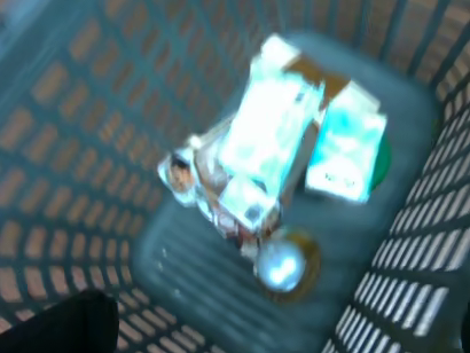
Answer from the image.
How far ahead, along the approach direction, is the basket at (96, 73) from the gripper fingers? (Unit: m) A rough figure will do. Reply in plain English.
Something like 0.20 metres.

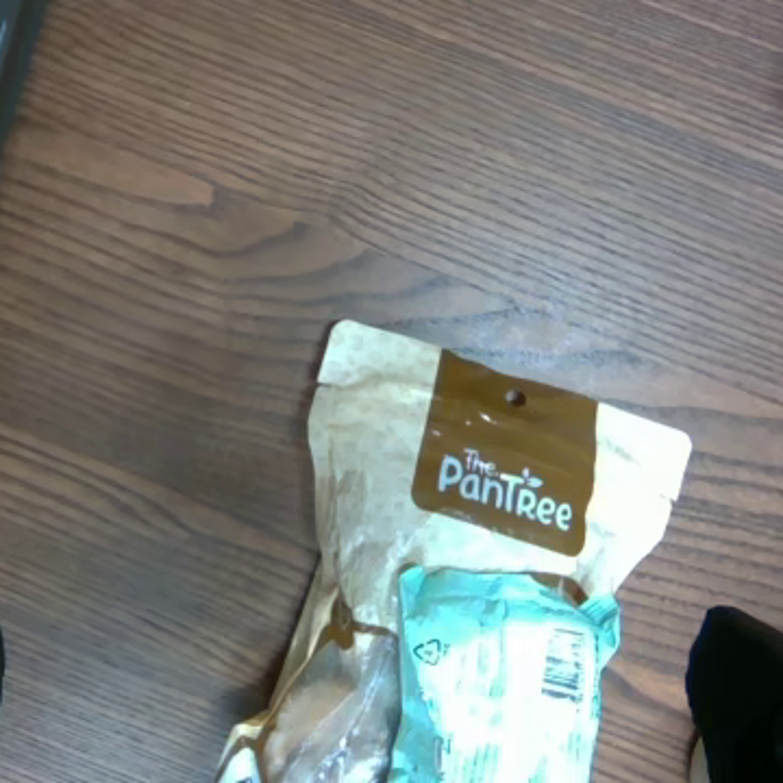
How far ahead, along the approach direction, is the brown snack bag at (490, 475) from the gripper fingers? (Unit: m) A rough figure will do. Reply in plain English.
Something like 0.15 metres.

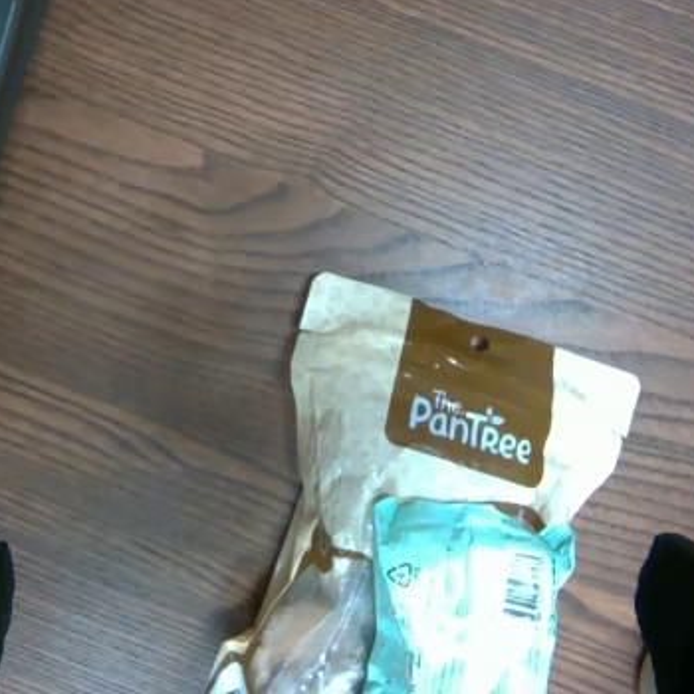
How far ahead, along the approach direction, is the barcode from the gripper fingers? (Unit: m) A rough figure will do. Reply in plain English.
Something like 0.11 metres.

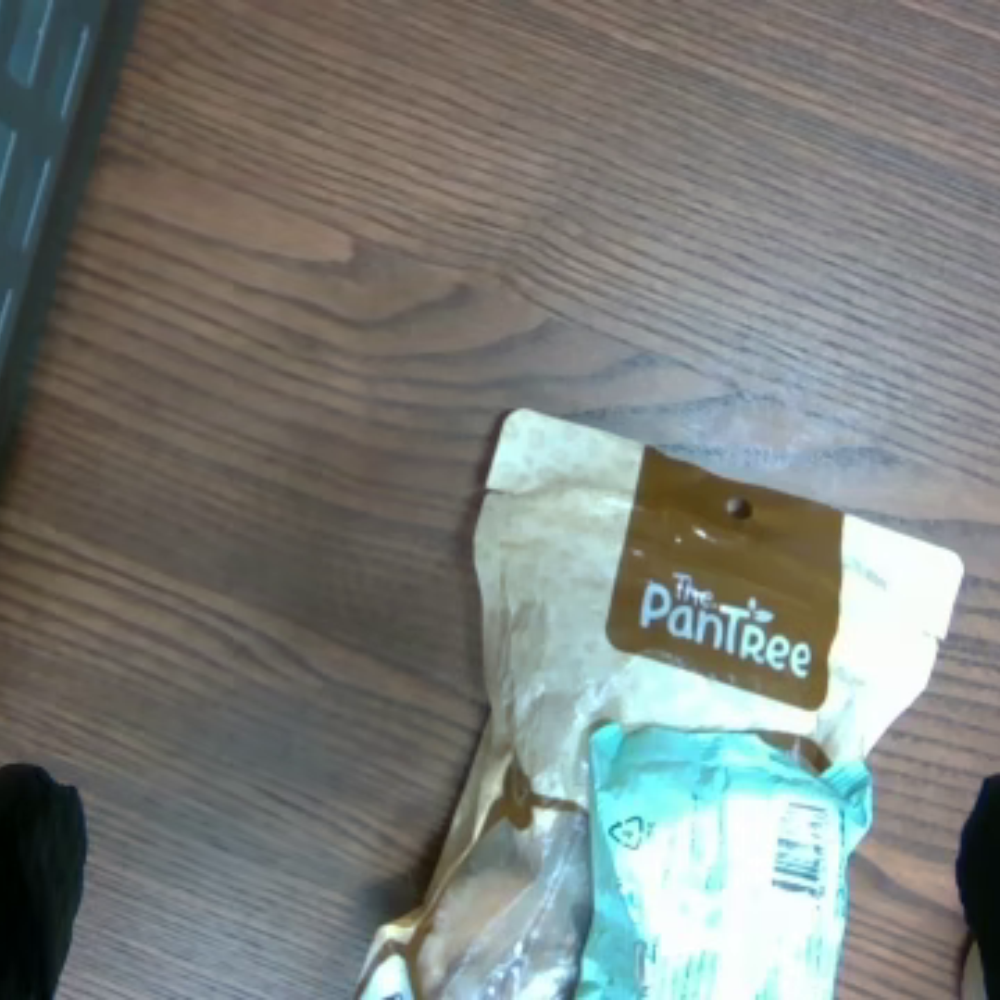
How far ahead, along the approach direction, is the barcode from the gripper fingers? (Unit: m) A rough figure will do. Reply in plain English.
Something like 0.10 metres.

